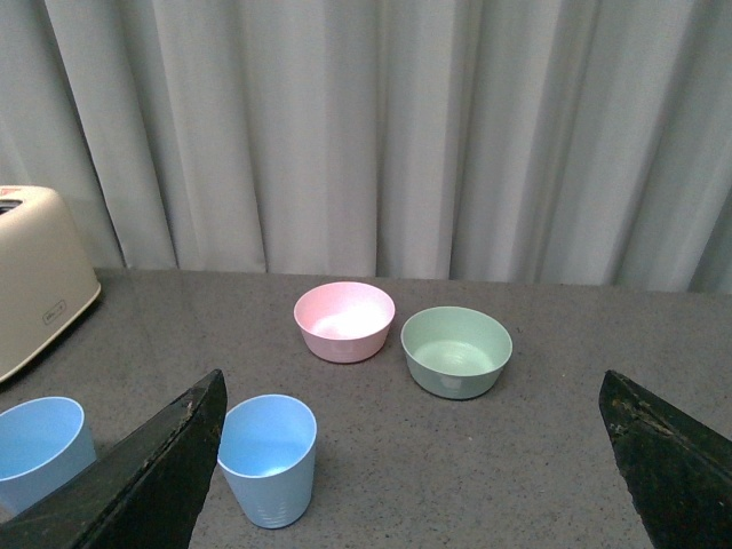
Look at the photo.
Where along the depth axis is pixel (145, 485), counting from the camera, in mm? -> Approx. 69 millimeters.
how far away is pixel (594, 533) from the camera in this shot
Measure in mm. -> Approx. 353 millimeters.
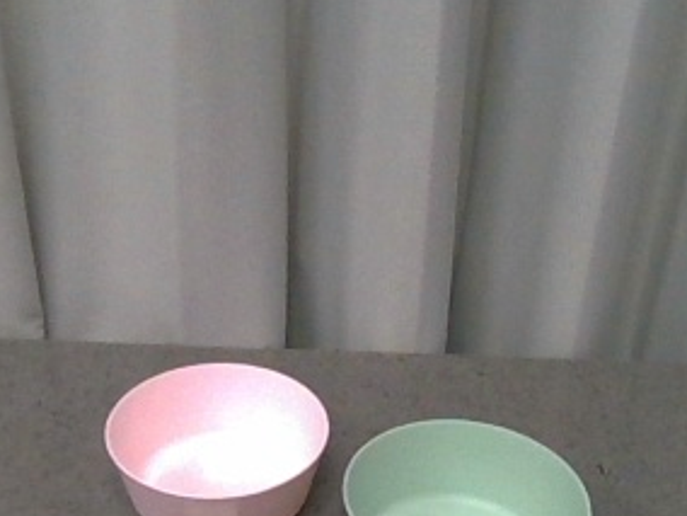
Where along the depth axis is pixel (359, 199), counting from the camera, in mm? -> Approx. 635 millimeters.
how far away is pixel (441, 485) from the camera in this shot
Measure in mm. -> Approx. 517 millimeters.
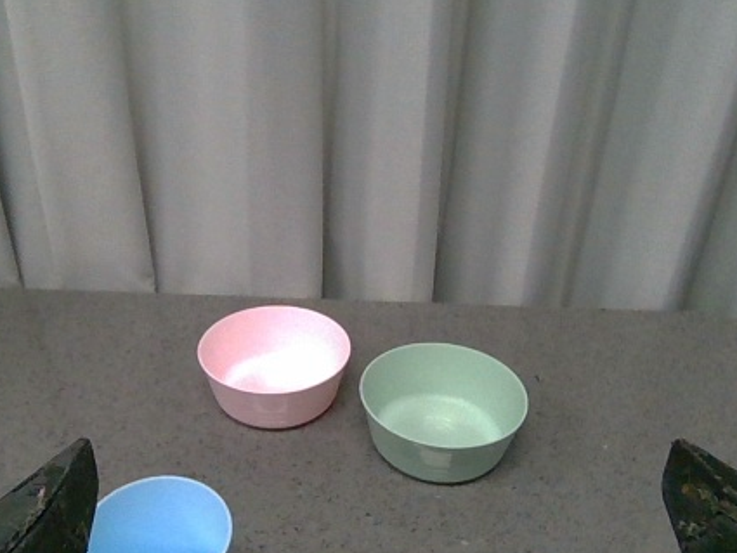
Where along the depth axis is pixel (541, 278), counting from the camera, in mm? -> Approx. 721 millimeters.
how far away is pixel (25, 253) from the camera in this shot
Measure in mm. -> Approx. 688 millimeters.
